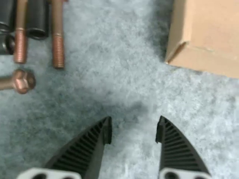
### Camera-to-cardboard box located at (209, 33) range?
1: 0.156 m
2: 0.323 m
1

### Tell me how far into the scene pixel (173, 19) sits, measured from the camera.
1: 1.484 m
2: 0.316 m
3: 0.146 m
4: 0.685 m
3

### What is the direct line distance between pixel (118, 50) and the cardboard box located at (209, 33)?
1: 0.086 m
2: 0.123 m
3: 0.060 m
1

